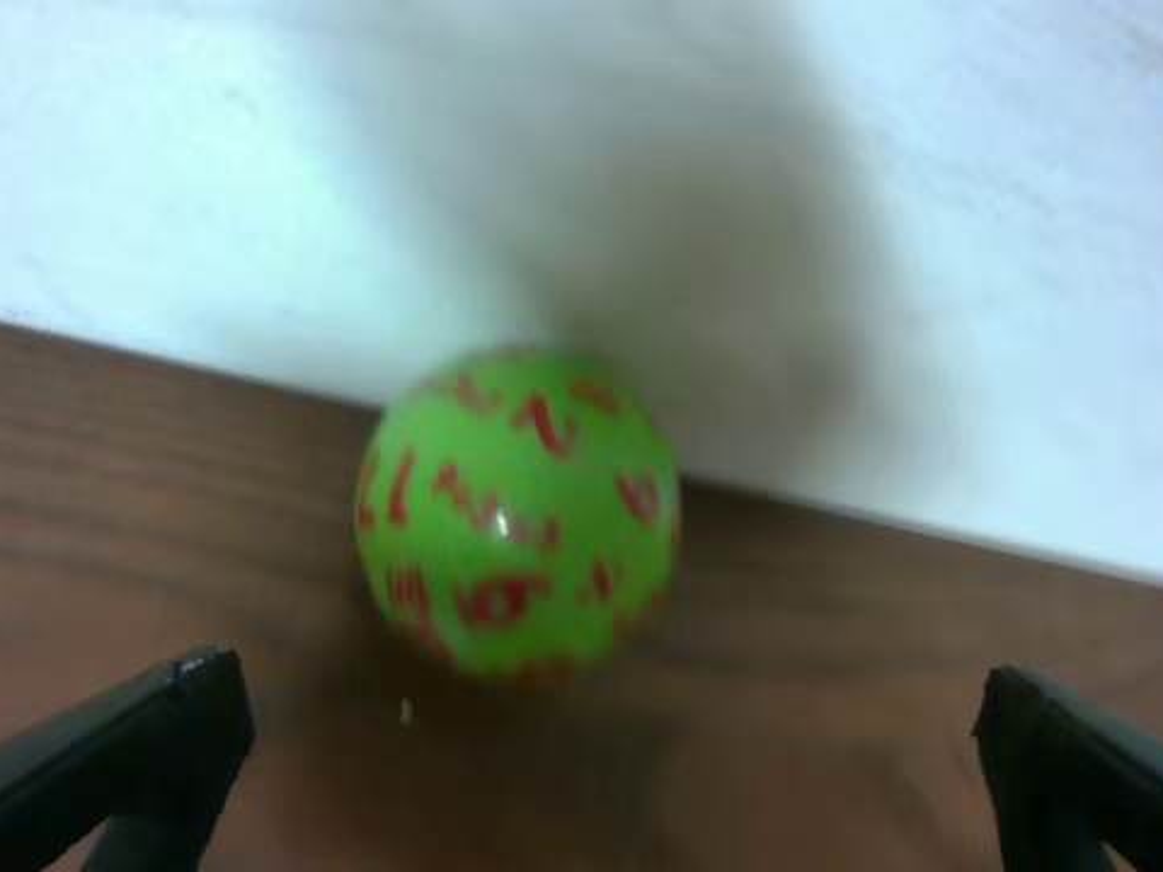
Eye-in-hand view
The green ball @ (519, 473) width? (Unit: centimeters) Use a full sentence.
Measured across, the green ball @ (519, 473) comes to 6cm.
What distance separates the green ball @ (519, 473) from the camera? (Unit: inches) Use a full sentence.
The range from the camera to the green ball @ (519, 473) is 5in.
